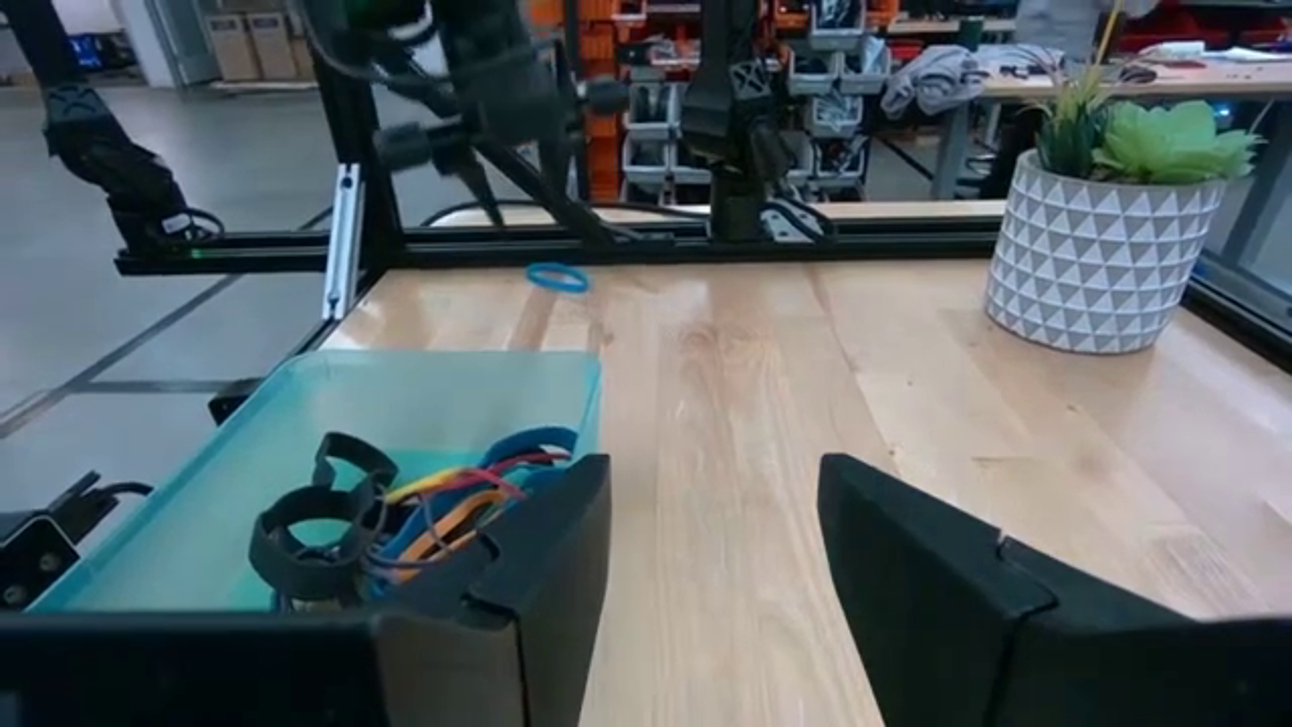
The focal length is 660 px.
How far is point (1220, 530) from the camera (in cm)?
33.3
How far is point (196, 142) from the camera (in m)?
4.149
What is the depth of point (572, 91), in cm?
45.5
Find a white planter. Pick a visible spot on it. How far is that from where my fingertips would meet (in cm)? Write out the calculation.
Where the fingertips would meet: at (712, 479), depth ≈ 10.9 cm
White planter: at (1101, 241), depth ≈ 44.2 cm
Ahead = object depth - fingertip depth = 44.2 - 10.9 = 33.3 cm
Right of the fingertips ≈ 29.7 cm
Down from the fingertips ≈ -10.4 cm
Total distance = √(ahead² + right² + down²) = √(33.3² + 29.7² + (-10.4)²) = 45.8 cm
